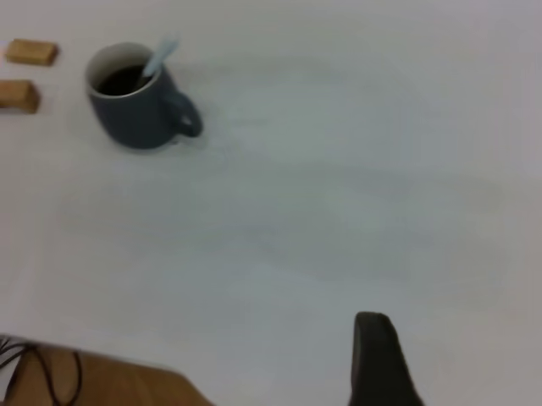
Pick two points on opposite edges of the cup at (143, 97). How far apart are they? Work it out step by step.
True span ~ 8.6 cm
Endpoints: (104, 128), (170, 76)
Apparent span = sqrt((170 - 104)**2 + (128 - 76)**2) = 84 px
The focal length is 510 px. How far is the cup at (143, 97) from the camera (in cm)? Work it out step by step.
Depth = focal length * true span / apparent span = 510 * 8.6 / 84 = 52.2 cm
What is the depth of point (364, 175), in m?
0.54
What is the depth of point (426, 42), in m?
0.61
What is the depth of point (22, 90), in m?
0.58
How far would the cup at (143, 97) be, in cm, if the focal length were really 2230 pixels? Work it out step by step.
Depth = focal length * true span / apparent span = 2230 * 8.6 / 84 = 228.3 cm
